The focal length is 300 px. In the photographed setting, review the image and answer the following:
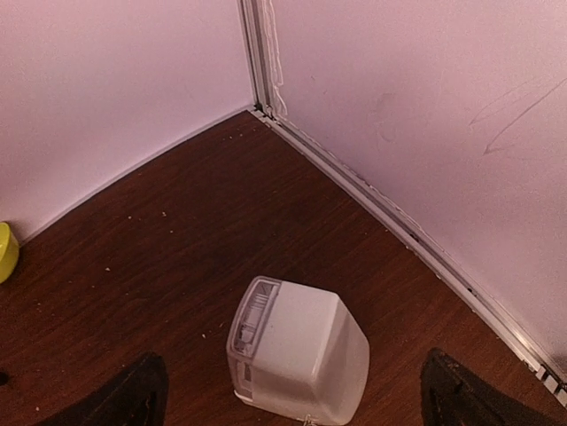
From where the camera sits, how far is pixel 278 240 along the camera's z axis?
366 millimetres

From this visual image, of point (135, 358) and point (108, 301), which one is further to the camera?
point (108, 301)

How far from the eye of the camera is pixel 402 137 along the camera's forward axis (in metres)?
0.35

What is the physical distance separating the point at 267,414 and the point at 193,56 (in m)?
0.51

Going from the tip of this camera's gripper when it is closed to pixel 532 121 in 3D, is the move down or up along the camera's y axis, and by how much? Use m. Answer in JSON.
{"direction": "up", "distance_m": 0.132}

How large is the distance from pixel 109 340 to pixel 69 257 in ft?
0.53

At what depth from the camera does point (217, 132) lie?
506mm

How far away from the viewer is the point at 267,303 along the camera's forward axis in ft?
0.38

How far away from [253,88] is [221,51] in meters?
0.11

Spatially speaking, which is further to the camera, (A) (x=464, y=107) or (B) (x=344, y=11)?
(B) (x=344, y=11)

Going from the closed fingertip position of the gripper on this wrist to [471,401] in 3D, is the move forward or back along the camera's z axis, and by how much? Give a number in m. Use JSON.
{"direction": "back", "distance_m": 0.035}

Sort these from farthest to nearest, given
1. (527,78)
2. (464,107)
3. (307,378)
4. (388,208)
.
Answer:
1. (388,208)
2. (464,107)
3. (527,78)
4. (307,378)

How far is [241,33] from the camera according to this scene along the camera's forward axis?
46.0cm

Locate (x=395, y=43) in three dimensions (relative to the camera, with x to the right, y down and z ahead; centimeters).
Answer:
(11.7, -18.1, 27.8)

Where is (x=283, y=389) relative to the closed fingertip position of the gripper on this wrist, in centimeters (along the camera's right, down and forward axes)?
(-0.4, 1.8, 1.6)

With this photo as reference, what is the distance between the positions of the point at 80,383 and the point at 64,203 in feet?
1.04

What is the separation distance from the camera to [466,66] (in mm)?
224

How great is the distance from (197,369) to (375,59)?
1.314 ft

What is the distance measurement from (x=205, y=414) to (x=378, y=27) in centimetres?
44.7

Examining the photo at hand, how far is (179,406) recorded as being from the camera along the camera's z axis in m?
0.25

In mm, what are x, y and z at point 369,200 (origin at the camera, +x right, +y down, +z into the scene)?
(119, -16, 428)

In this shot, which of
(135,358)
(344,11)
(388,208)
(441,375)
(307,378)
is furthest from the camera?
(388,208)

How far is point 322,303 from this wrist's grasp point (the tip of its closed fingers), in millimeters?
31

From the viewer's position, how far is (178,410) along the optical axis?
0.816 feet

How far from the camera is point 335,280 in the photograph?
327mm

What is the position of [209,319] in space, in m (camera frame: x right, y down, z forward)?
(-0.086, 0.120, 0.309)
